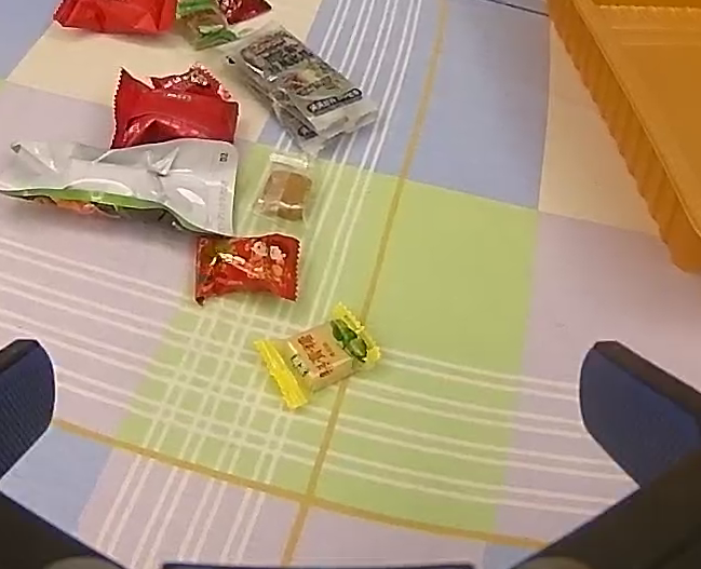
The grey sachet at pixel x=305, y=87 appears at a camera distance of 0.401 m.
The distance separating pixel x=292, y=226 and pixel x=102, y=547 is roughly 0.173 m.
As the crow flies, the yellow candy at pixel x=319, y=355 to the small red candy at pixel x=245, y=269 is 0.048 m.
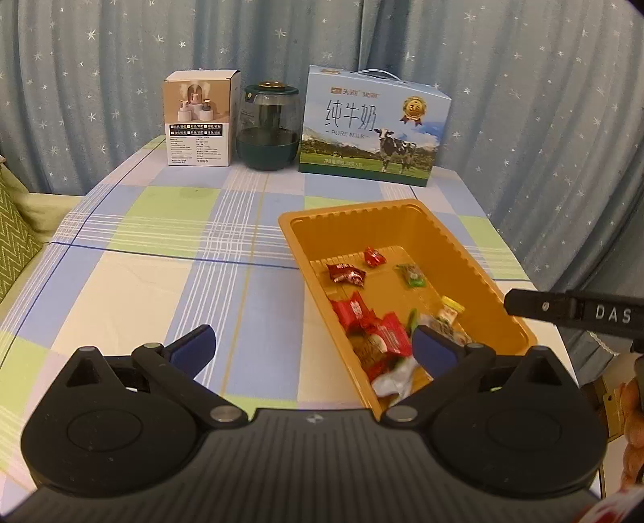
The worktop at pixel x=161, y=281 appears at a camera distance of 0.340 m.
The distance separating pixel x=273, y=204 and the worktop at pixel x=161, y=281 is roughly 0.225 m.
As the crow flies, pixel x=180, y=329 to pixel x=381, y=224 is 0.289 m.
